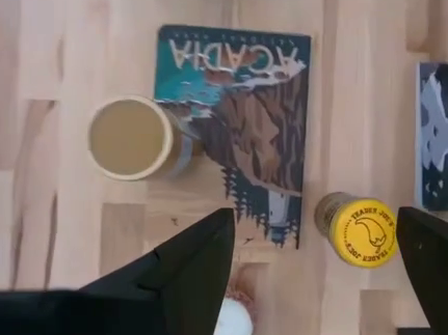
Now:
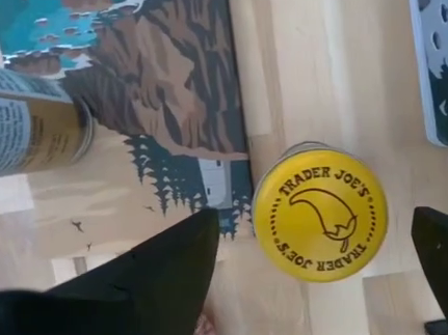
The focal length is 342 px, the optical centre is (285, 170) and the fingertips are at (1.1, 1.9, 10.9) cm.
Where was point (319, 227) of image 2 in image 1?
[367, 238]
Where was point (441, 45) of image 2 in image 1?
[431, 149]
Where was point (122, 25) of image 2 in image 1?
[237, 97]
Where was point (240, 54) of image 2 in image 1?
[308, 130]
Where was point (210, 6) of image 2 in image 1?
[296, 97]
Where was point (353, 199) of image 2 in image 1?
[386, 227]
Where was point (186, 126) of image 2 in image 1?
[265, 167]
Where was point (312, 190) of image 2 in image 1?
[367, 218]
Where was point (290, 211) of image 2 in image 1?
[355, 227]
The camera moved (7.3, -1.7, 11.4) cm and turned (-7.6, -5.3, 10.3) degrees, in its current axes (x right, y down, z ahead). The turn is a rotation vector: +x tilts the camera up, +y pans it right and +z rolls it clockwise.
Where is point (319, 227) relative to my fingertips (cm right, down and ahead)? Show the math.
In image 1: (367, 238)
Lens distortion: small
Corrected for the turn = (367, 238) rotated by (7.6, 5.3, -10.3) degrees = (407, 175)
Parallax in x = 407 − 319 = 88 px
Pixels from centre = 407 − 285 = 122 px
Depth = (focal length × move right − pixels from centre × move ahead) ÷ parallax = (342 × 7.3 − 122 × 11.4) ÷ 88 = (2496.6 − 1390.8) ÷ 88 = 1105.8 ÷ 88 = 12.6 cm
Right of the camera = (x − centre x) × depth ÷ focal length = (319 − 285) × 12.6 ÷ 342 = 1.3 cm
Down from the camera = (y − centre y) × depth ÷ focal length = (227 − 170) × 12.6 ÷ 342 = 2.1 cm
From the fingertips = (right, down, depth) − fingertips = (1.3, 2.1, 12.6) − (1.1, 1.9, 10.9) = (0.2, 0.2, 1.7) cm
Would closing now pinch that exact spot? maybe
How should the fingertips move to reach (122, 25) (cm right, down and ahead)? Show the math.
In image 1: (237, 97)
Lens distortion: small
Corrected for the turn = (237, 97) rotated by (7.6, 5.3, -10.3) degrees = (251, 57)
Parallax in x = 251 − 122 = 129 px
Pixels from centre = 251 − 285 = -34 px
Depth = (focal length × move right − pixels from centre × move ahead) ÷ parallax = (342 × 7.3 − (-34) × 11.4) ÷ 129 = (2496.6 − (-387.6)) ÷ 129 = 2884.2 ÷ 129 = 22.4 cm
Right of the camera ≈ -10.8 cm
Down from the camera ≈ -9.6 cm
From the fingertips = (right, down, depth) − fingertips = (-10.8, -9.6, 22.4) − (1.1, 1.9, 10.9) = (-11.9, -11.5, 11.5) cm
Would closing now pinch that exact spot? no
